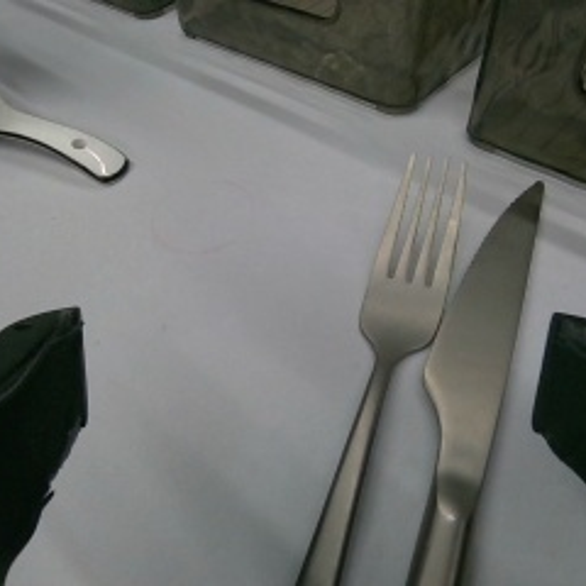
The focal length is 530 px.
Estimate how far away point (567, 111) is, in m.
0.174
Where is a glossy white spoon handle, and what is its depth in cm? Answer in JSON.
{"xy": [86, 150], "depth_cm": 23.2}
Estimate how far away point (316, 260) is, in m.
0.178
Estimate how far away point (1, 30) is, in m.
0.327
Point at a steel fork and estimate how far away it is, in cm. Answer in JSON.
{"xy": [401, 311], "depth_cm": 15.9}
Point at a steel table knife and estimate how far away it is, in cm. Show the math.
Pixel: (470, 357)
Endpoints: (427, 373), (503, 390)
Size in the image = sqrt((503 - 427)^2 + (390 - 373)^2) = 78 px
Physical size ≈ 2.0 cm
Distance from the camera = focal length * physical size / size in the image = 530 * 2.0 / 78 = 13.6 cm
